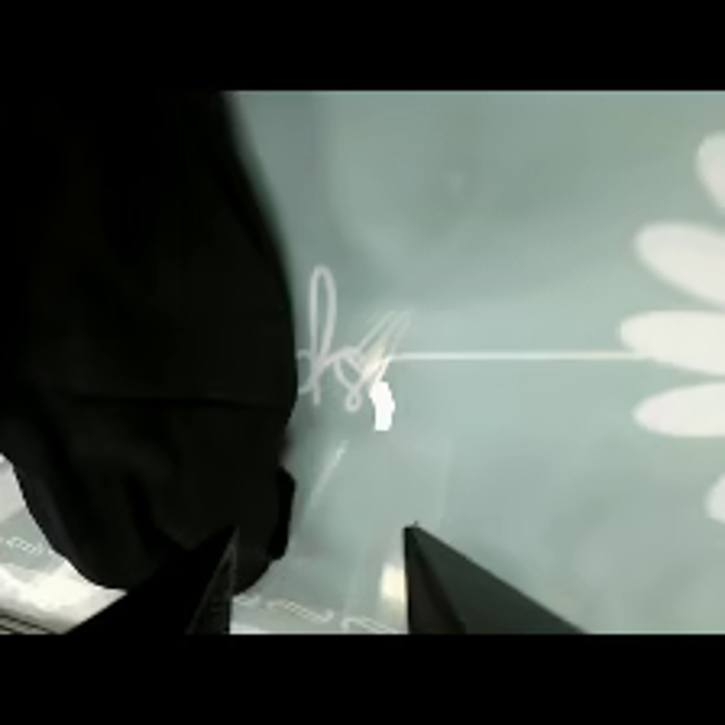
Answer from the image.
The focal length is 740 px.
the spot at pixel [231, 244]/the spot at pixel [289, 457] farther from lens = the spot at pixel [289, 457]
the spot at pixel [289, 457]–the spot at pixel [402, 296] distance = 9.3 centimetres
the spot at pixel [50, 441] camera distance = 33.3 centimetres
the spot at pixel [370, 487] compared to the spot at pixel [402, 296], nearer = the spot at pixel [402, 296]
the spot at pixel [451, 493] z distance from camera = 24.2 centimetres
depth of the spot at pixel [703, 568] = 21.0 centimetres
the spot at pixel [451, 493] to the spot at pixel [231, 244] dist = 10.6 centimetres
